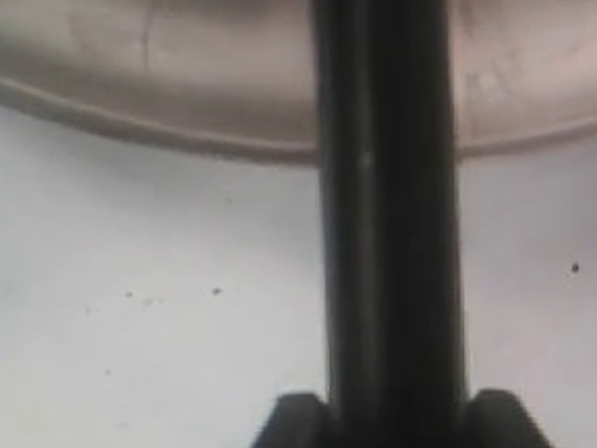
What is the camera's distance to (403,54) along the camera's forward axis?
0.366 feet

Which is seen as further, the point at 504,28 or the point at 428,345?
the point at 504,28

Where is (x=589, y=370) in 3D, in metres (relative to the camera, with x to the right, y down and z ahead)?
(0.050, 0.025, 0.172)

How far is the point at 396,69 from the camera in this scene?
0.11 m

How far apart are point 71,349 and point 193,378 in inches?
0.81

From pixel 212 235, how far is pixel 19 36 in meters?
0.04

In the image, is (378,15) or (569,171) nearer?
(378,15)

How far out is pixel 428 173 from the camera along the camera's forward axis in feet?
0.36

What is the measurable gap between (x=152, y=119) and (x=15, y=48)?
0.82 inches

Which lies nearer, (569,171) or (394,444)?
(394,444)

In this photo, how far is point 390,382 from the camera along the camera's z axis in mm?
106

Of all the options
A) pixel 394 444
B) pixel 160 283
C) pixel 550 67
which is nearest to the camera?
pixel 394 444

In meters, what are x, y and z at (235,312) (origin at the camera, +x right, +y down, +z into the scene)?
(-0.010, 0.015, 0.170)

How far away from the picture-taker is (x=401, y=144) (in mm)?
110

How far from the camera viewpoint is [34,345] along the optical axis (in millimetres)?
172

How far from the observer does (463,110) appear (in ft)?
0.49

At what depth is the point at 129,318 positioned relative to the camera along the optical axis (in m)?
0.17

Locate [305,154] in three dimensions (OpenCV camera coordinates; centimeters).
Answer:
(0.1, -1.0, 14.9)

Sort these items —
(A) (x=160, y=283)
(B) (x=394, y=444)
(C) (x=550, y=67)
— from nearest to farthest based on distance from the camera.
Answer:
1. (B) (x=394, y=444)
2. (C) (x=550, y=67)
3. (A) (x=160, y=283)

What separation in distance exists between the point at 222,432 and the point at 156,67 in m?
0.07

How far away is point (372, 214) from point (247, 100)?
0.150ft

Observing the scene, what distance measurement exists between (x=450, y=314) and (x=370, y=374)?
0.036 ft

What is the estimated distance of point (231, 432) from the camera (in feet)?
0.58
